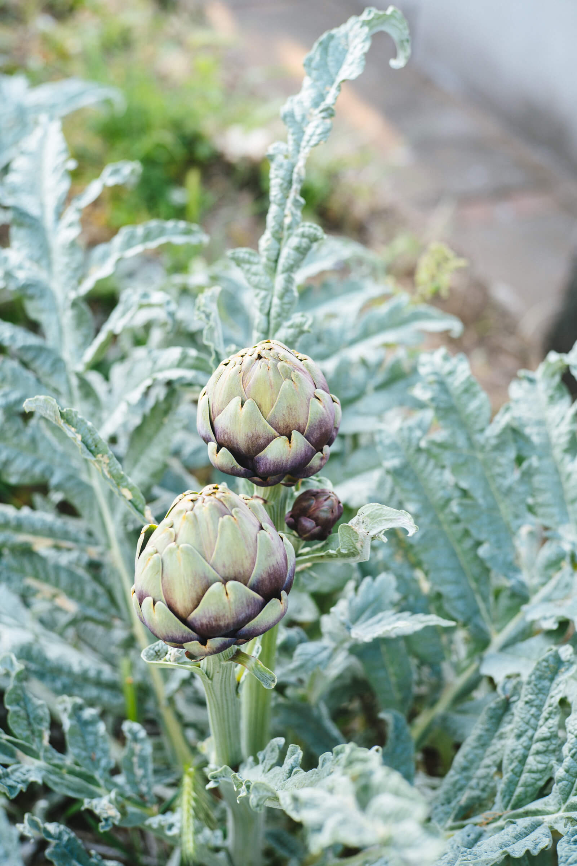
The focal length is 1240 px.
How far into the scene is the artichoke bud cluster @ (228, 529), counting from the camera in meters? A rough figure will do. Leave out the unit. 0.55
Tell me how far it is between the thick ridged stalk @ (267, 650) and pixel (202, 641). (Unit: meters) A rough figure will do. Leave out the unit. 0.12
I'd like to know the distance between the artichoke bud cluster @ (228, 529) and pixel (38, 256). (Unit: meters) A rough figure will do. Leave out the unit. 0.42
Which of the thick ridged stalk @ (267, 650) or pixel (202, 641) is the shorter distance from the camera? pixel (202, 641)
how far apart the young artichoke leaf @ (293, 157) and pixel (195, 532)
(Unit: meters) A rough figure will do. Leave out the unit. 0.27
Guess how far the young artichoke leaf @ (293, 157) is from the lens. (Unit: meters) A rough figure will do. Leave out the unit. 0.72
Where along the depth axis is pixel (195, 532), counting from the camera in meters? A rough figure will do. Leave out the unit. 0.55
